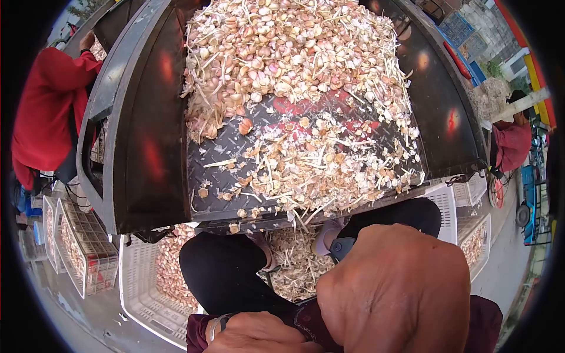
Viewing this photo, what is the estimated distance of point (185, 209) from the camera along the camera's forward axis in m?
0.340

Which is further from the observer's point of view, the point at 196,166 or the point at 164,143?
the point at 196,166

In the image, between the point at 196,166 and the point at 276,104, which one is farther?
the point at 276,104

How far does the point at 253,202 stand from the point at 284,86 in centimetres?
28.1

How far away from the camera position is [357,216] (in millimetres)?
576

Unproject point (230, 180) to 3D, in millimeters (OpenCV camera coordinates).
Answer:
(-122, 13, 385)

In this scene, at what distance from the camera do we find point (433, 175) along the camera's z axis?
0.404 m

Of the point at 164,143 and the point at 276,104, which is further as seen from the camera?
the point at 276,104

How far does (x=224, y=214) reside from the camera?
0.370 metres

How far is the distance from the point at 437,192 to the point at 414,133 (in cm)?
43.3

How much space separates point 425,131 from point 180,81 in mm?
687

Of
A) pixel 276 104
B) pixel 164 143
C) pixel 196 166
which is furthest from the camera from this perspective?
pixel 276 104

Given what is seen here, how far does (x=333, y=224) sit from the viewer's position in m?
0.668

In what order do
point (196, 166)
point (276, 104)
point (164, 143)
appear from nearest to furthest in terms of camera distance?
point (164, 143), point (196, 166), point (276, 104)

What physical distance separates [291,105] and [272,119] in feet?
0.201

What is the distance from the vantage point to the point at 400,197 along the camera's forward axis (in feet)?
1.391

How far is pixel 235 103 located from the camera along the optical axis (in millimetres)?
406

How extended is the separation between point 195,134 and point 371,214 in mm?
568

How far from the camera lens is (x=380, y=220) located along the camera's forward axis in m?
0.534

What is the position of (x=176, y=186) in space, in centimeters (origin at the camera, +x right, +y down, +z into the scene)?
(-22.2, 2.4, 31.8)

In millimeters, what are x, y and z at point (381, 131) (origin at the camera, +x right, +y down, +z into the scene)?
(269, -120, 450)

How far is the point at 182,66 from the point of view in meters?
0.343

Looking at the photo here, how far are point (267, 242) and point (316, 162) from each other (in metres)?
0.443
